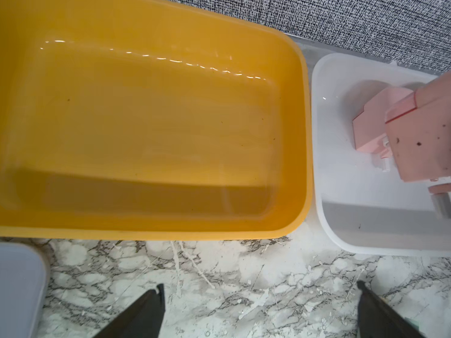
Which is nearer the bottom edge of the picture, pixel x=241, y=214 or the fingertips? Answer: The fingertips are closer to the bottom edge than pixel x=241, y=214.
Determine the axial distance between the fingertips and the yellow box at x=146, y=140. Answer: 190 millimetres in the pointing direction.
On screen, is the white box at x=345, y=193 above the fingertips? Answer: Yes.
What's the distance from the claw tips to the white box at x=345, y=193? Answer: About 255 millimetres straight-line.
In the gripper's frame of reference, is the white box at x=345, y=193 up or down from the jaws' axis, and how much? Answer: In gripper coordinates, the vertical correction needed to align with the white box at x=345, y=193 is 63 millimetres down.
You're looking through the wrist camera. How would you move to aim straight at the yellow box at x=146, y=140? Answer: Shift it 137 millimetres to the left and 18 millimetres up.
